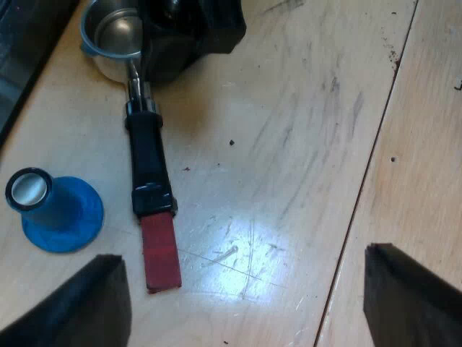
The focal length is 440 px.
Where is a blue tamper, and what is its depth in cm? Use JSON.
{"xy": [54, 210], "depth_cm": 24.5}
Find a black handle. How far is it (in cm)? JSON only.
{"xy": [147, 163], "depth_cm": 28.7}
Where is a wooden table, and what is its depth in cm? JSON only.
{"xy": [303, 129], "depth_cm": 33.1}
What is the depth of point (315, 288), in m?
0.300
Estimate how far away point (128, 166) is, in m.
0.312
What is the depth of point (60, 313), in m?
0.085
